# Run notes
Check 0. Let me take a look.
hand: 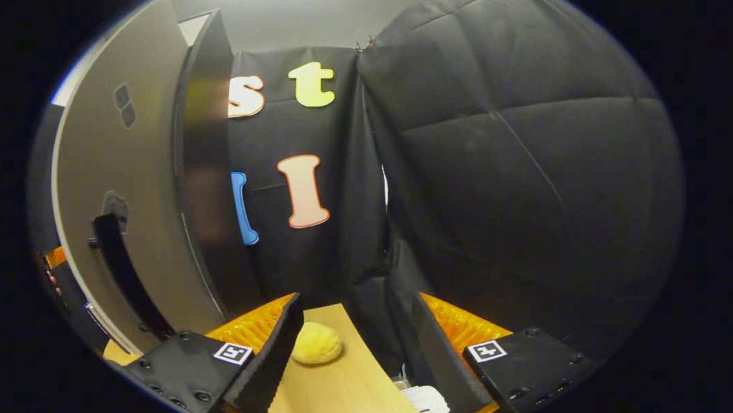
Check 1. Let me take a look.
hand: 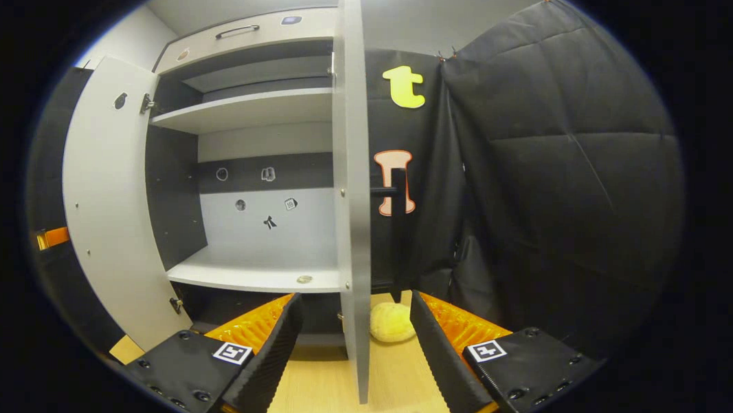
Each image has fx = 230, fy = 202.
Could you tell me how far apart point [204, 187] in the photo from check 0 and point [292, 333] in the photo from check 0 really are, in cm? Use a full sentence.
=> Point [204, 187] in the photo from check 0 and point [292, 333] in the photo from check 0 sit about 34.2 centimeters from each other.
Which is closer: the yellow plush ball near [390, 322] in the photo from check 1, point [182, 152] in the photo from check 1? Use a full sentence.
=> Of the two, the yellow plush ball near [390, 322] in the photo from check 1 and point [182, 152] in the photo from check 1, the one nearest the camera is point [182, 152] in the photo from check 1.
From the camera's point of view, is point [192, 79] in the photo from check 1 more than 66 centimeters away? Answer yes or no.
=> no
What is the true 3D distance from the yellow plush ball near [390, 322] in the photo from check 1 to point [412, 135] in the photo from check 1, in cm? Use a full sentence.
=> In the real scene, the yellow plush ball near [390, 322] in the photo from check 1 and point [412, 135] in the photo from check 1 are separated by 78.0 centimeters, point to point.
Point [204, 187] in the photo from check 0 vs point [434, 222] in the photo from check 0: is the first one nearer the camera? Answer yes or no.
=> yes
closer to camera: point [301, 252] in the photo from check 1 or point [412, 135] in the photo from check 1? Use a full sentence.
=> Of point [301, 252] in the photo from check 1 and point [412, 135] in the photo from check 1, nearest the camera position is point [301, 252] in the photo from check 1.
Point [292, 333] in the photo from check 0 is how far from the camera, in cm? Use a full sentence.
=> Relative to the camera, point [292, 333] in the photo from check 0 sits at a depth of 11.0 centimeters.
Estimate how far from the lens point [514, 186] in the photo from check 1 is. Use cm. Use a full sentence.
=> From the lens, point [514, 186] in the photo from check 1 is about 59.5 centimeters away.
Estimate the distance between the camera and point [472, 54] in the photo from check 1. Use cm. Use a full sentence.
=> The image puts point [472, 54] in the photo from check 1 at a depth of 60.2 centimeters.
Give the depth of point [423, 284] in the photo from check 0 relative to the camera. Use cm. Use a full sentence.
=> The distance between the lens and point [423, 284] in the photo from check 0 is 79.6 centimeters.
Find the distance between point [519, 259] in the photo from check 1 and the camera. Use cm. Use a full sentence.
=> Point [519, 259] in the photo from check 1 has a depth from the camera of 60.1 centimeters.
